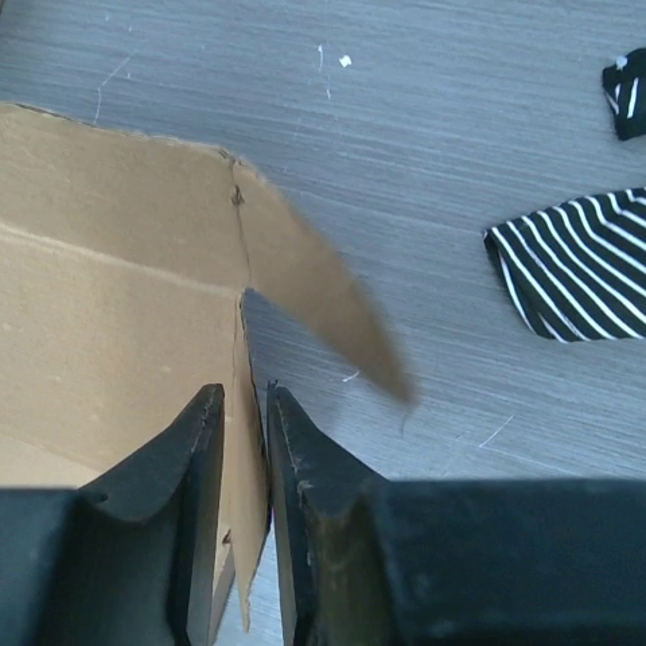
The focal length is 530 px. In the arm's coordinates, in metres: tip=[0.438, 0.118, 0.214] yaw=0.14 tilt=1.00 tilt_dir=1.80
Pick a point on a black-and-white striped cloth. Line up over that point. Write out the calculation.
Black-and-white striped cloth: at (592, 268)
Going straight down, the gripper lands at: (290, 393)
Offset right in the image ≈ 0.177 m
Offset up in the image ≈ 0.070 m
Image right, in the arm's axes = (cos(yaw), sin(yaw)) = (cos(0.14), sin(0.14)) = (0.990, 0.140)
Image up, in the arm's axes = (-sin(yaw), cos(yaw)) = (-0.140, 0.990)
Move = offset right * image right + offset up * image up = 0.177 * (0.990, 0.140) + 0.070 * (-0.140, 0.990) = (0.165, 0.094) m
New position = tip + move = (0.438, 0.118) + (0.165, 0.094) = (0.603, 0.212) m
Length of the move = sqrt(0.165^2 + 0.094^2) = 0.190 m
Lined up to begin with (within 0.02 m)? 0.190 >= 0.02, so no
